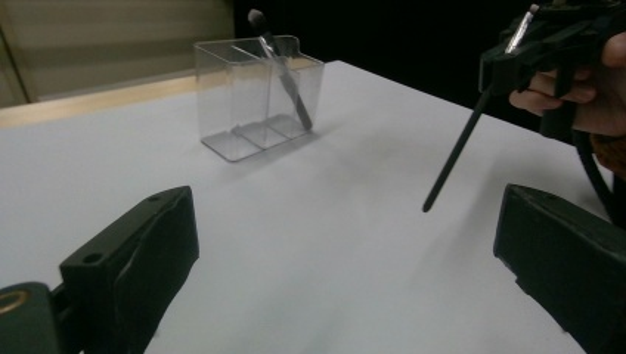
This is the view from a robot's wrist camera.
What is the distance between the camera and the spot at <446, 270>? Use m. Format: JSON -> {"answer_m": 0.247}
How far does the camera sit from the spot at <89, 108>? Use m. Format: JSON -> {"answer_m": 0.405}
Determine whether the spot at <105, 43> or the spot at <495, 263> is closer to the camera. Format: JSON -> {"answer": "spot at <495, 263>"}
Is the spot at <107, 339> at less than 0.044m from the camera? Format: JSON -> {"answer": false}
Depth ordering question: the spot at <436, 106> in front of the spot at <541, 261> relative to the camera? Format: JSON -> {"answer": false}
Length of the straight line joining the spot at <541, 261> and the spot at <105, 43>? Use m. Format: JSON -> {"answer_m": 1.591}
